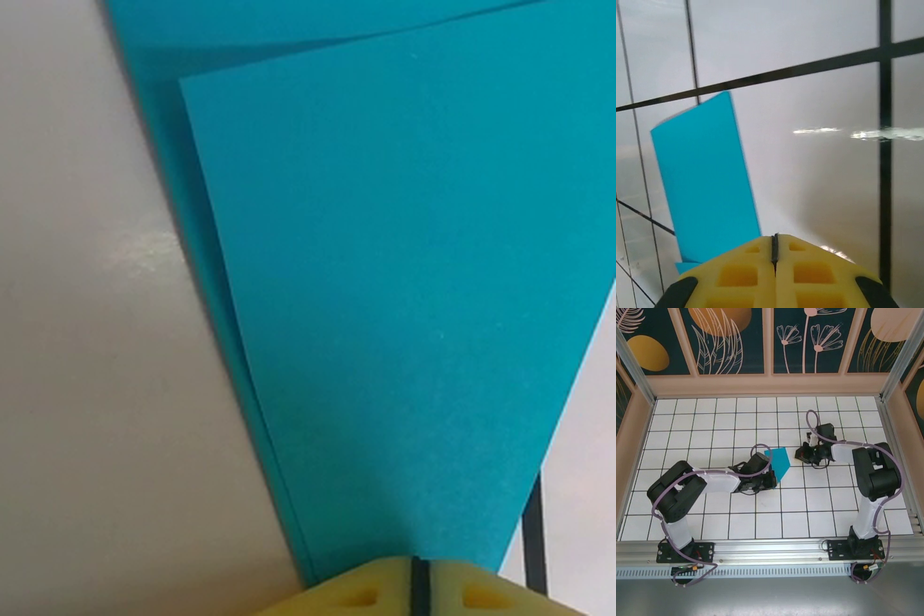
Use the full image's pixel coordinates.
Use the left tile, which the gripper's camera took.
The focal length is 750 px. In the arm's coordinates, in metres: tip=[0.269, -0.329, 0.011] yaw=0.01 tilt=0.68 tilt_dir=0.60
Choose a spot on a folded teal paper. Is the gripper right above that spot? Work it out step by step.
Folded teal paper: pixel (432, 248)
Where the gripper would land: (406, 588)
Error right in the image ≈ 0.002 m
Error up in the image ≈ 0.043 m
Image right, in the arm's axes = (cos(yaw), sin(yaw)) = (cos(0.01), sin(0.01)) = (1.000, 0.010)
Image up, in the arm's axes = (-sin(yaw), cos(yaw)) = (-0.010, 1.000)
Move = error right × image right + error up × image up = 0.002 × (1.000, 0.010) + 0.043 × (-0.010, 1.000) = (0.002, 0.043) m
Target = tip + move = (0.269, -0.329) + (0.002, 0.043) = (0.271, -0.286) m
Length of the move = √(0.002² + 0.043²) = 0.043 m
Lined up (within 0.02 m)? 0.043 ≥ 0.02, so no
